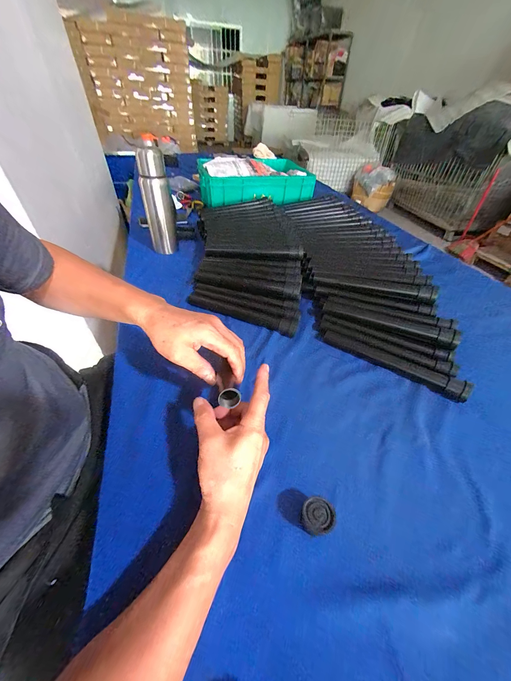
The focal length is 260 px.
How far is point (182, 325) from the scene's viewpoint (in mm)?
309

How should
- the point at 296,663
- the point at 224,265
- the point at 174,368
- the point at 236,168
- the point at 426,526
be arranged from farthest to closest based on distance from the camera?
the point at 236,168
the point at 224,265
the point at 174,368
the point at 426,526
the point at 296,663

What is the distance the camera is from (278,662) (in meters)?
0.213

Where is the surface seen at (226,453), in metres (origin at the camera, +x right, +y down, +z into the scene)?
(-0.029, 0.114, 0.256)

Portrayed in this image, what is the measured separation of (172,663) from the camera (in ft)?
0.587

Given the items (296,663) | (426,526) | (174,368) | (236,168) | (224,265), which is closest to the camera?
(296,663)

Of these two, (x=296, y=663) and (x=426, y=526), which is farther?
(x=426, y=526)

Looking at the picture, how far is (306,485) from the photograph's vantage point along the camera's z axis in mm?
318

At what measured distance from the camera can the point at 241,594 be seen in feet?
0.820

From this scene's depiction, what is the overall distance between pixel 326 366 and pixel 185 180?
1.127 metres

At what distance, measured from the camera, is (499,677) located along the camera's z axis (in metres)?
0.209

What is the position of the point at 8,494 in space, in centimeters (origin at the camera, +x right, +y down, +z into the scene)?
(-23.9, 15.0, 24.8)

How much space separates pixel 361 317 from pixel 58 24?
1675 mm

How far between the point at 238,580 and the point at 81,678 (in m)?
0.133

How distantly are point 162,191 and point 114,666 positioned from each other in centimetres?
77.3

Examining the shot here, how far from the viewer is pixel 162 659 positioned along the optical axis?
179mm

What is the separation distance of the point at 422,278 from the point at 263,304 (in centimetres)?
33.0

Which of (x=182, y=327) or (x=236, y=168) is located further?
(x=236, y=168)

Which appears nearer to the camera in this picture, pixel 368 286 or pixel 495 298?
pixel 368 286

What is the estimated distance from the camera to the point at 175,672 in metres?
0.178

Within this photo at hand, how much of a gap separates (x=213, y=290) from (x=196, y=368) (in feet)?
0.976

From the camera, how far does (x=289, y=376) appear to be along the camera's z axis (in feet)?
1.468

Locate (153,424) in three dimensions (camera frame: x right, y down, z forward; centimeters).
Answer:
(-16.1, 13.2, 40.2)
